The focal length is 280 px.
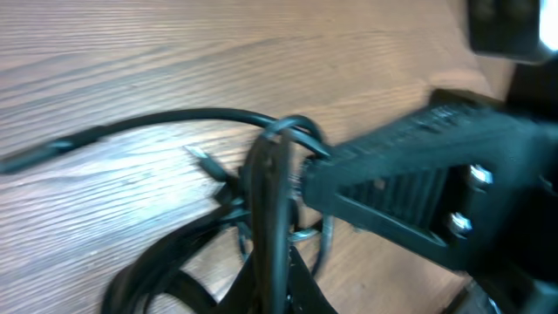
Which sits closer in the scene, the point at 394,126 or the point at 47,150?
the point at 394,126

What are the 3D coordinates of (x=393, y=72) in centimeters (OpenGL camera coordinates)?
(22.2, 16.5, -55.2)

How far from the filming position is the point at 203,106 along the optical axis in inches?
13.75

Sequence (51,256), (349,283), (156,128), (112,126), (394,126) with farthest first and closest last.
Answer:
(349,283)
(156,128)
(112,126)
(51,256)
(394,126)

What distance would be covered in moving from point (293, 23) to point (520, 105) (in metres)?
0.403

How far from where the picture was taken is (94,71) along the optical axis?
30.3cm

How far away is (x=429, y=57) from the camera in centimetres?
63.2

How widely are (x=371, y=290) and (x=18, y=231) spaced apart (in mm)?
399

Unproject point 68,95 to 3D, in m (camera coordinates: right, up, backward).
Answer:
(-0.214, 0.063, -0.284)

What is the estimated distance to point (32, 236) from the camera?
0.243 meters

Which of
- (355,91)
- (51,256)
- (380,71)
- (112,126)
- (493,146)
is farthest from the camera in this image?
(380,71)

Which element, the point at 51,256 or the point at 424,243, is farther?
the point at 51,256

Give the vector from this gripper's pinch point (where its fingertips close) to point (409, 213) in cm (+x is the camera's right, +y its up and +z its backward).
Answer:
(5.3, 1.1, -1.8)

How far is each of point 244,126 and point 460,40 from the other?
0.683m

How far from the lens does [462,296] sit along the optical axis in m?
0.452

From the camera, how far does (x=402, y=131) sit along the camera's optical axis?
112 millimetres

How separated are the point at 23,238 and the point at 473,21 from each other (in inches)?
13.73

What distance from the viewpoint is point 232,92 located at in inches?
14.74

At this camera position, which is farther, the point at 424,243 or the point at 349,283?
the point at 349,283

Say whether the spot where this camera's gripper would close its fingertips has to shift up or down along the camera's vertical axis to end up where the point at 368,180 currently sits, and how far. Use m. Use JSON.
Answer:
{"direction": "up", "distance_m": 0.025}

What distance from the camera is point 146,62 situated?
1.086 ft

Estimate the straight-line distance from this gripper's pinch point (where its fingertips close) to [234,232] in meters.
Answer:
0.240

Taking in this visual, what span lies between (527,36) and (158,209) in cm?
30.6

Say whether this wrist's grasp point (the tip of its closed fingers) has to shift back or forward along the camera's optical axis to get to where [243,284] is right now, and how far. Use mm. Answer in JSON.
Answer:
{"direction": "back", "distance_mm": 30}

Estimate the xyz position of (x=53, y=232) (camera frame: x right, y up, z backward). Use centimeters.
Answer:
(-20.1, -6.7, -25.0)

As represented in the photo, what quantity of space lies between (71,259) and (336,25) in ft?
1.672

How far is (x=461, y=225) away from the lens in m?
0.108
